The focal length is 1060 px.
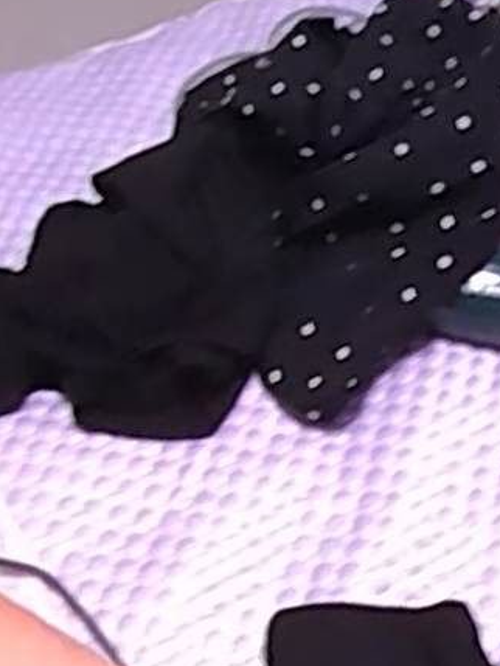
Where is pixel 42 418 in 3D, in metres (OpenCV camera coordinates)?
(-0.138, 0.056, 0.710)

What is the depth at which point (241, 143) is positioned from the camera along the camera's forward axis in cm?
72.4

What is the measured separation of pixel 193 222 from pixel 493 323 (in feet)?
0.71

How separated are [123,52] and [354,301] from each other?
1.354 ft

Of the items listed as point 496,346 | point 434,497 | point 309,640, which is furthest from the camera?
point 496,346

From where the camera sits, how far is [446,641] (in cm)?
59.0

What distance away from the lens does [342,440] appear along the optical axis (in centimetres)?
69.5

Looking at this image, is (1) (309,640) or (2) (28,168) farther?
(2) (28,168)

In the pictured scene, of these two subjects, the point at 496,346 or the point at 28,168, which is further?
the point at 28,168

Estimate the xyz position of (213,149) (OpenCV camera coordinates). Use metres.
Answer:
(-0.025, -0.128, 0.726)

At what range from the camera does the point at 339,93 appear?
0.71 meters

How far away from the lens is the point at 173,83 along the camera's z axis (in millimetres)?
946

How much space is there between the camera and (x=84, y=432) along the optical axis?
2.293 ft

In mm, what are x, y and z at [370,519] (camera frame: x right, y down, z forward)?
(73, 112, 652)

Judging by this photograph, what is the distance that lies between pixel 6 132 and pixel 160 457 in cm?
37.7

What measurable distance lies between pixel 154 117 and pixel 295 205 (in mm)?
253

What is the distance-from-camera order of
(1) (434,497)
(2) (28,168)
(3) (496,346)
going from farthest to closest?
(2) (28,168) → (3) (496,346) → (1) (434,497)

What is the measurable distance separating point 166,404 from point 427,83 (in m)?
0.28

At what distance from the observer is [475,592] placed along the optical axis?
62.6 cm

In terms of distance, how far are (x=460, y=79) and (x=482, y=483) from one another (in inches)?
10.64

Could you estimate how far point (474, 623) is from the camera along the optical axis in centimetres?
59.7

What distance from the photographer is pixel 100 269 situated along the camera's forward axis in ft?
2.37

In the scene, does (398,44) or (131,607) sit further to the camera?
(398,44)
